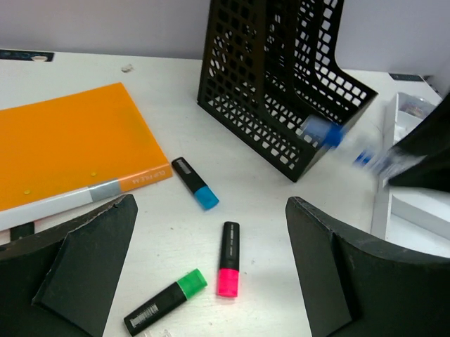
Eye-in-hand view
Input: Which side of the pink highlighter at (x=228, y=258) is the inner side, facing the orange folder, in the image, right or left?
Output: Left
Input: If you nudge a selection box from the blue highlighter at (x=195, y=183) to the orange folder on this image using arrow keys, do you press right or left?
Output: Left
